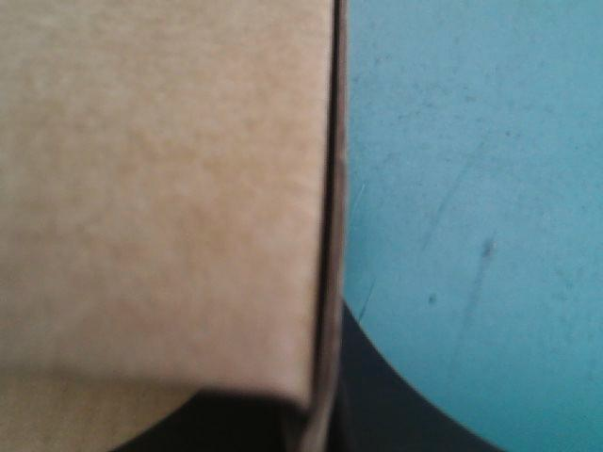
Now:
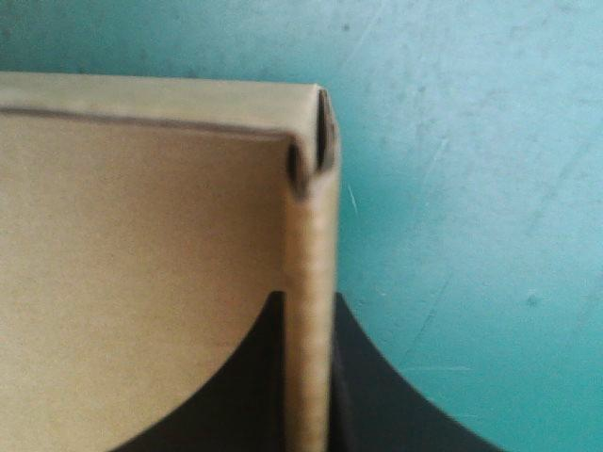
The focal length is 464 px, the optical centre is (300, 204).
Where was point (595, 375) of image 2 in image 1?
[481, 355]
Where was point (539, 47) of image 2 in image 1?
[416, 128]
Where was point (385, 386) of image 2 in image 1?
on the gripper
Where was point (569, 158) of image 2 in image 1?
[443, 197]
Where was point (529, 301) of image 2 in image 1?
[428, 298]
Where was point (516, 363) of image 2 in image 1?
[424, 345]
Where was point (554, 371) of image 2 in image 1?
[451, 352]
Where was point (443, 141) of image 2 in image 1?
[362, 186]
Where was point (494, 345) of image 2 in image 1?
[407, 332]
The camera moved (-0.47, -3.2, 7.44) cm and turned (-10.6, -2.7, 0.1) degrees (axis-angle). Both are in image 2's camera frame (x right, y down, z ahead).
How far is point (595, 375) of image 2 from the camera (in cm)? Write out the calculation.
Same point in image 1: (481, 355)
Lens distortion: small
Corrected for the turn = (481, 355) rotated by (10.6, 2.7, -0.1) degrees = (499, 266)
Shift in y = 266 - 375 = -109 px
Pixels from centre = 266 - 204 = 62 px
Depth = (focal length · move down - pixels from centre · move ahead) / shift = (464 · (-3.2) - 62 · 7.44) / (-109) = (-1484.8 - 461.28) / (-109) = -1946.08 / (-109) = 17.9 cm
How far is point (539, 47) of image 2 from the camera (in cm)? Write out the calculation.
Same point in image 1: (416, 128)
Lens distortion: small
Corrected for the turn = (416, 128) rotated by (10.6, 2.7, -0.1) degrees = (446, 34)
Shift in x = 446 - 539 = -93 px
Pixels from centre = 446 - 300 = 146 px
Depth = (focal length · move right - pixels from centre · move ahead) / shift = (464 · (-0.47) - 146 · 7.44) / (-93) = (-218.08 - 1086.24) / (-93) = -1304.32 / (-93) = 14.0 cm
